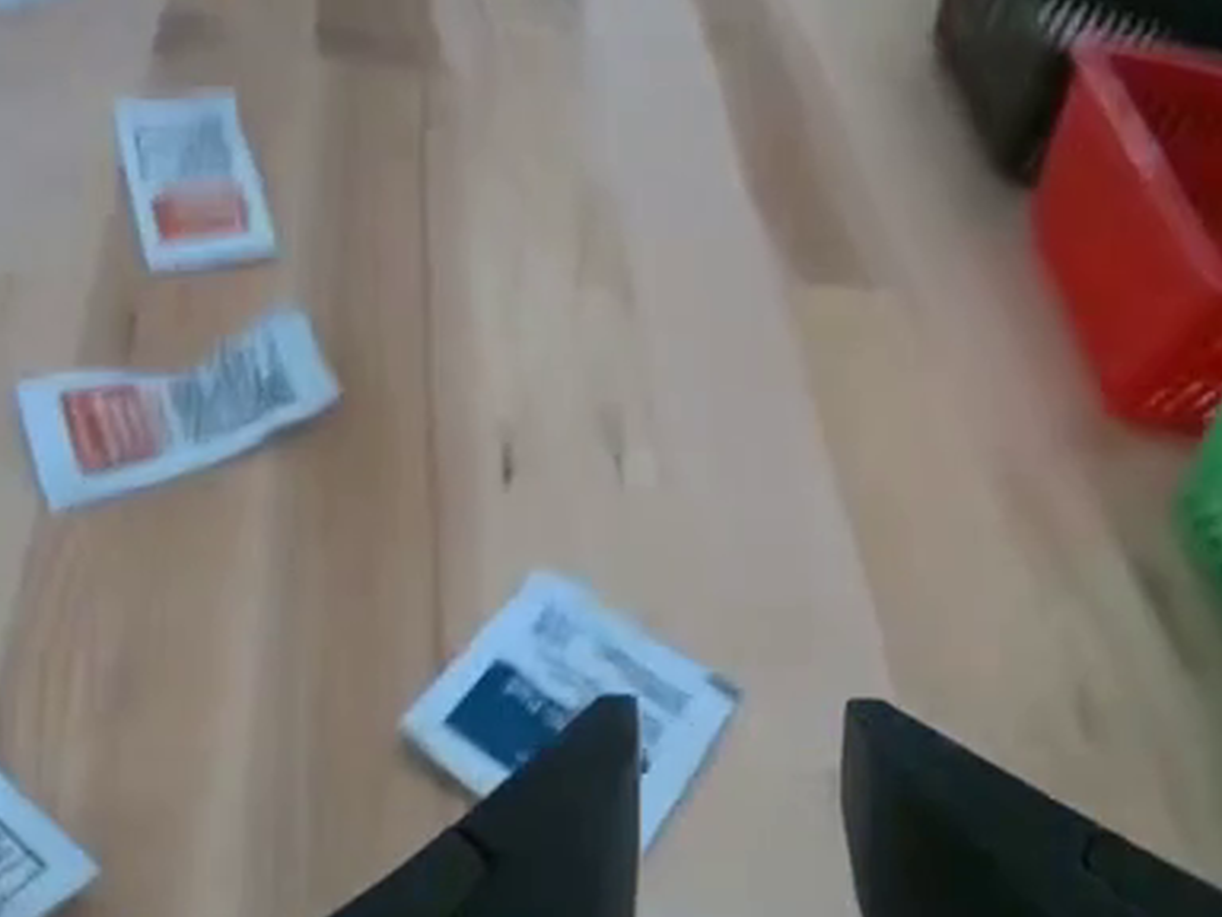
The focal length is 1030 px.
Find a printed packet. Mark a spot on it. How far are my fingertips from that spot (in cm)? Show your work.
Where the fingertips would meet: pixel (744, 736), depth ≈ 10.9 cm
Printed packet: pixel (122, 428), depth ≈ 21.5 cm
Ahead = object depth - fingertip depth = 21.5 - 10.9 = 10.6 cm
Right of the fingertips ≈ -12.0 cm
Down from the fingertips ≈ -4.6 cm
Straight-line distance = √(ahead² + right² + down²) = √(10.6² + (-12.0)² + (-4.6)²) = 16.7 cm
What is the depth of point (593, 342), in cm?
26.4
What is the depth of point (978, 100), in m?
0.359
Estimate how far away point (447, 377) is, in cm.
24.5
